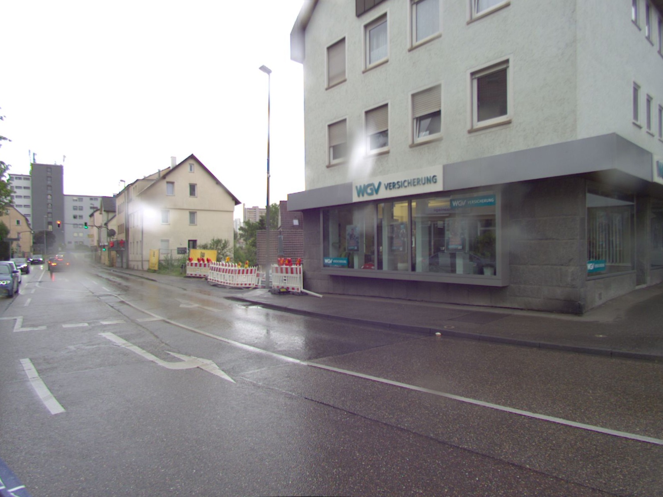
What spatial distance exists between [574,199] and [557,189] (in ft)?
1.39

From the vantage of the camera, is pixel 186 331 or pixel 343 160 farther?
pixel 186 331

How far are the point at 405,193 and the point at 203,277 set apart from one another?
61.9 ft

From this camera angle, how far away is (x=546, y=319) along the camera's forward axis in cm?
931

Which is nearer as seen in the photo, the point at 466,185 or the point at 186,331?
the point at 466,185

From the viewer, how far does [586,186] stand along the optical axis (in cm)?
915

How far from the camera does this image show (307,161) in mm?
15982

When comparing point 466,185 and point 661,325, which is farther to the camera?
point 466,185

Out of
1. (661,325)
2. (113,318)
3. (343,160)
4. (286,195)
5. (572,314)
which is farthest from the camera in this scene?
(286,195)

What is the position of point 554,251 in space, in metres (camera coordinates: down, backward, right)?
(0.06, -9.36, 4.88)

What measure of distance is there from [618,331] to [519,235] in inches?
117

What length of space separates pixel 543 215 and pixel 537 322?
2325 mm

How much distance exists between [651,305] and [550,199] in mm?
3199

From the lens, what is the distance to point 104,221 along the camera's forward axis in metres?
66.2

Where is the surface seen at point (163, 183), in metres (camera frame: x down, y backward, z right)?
(-6.38, -40.74, -16.97)

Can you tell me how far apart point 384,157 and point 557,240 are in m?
5.65

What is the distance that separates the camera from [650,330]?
7720 mm

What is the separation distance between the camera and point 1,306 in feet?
44.4

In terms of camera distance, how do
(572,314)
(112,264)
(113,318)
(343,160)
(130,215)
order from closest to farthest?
1. (572,314)
2. (113,318)
3. (343,160)
4. (130,215)
5. (112,264)

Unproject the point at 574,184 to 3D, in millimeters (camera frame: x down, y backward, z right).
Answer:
(-1323, -9023, 5131)

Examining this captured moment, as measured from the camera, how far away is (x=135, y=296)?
43.0 m

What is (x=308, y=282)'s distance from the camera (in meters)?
16.0

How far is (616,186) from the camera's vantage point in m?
10.6
